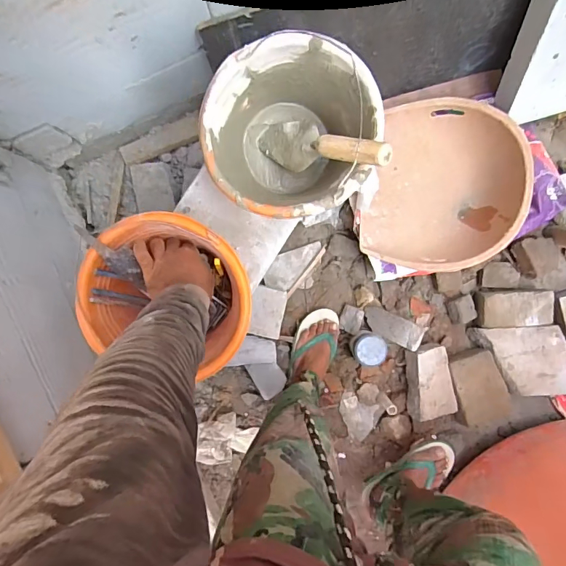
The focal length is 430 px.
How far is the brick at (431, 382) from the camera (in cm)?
124.7
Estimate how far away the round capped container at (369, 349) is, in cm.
123.3
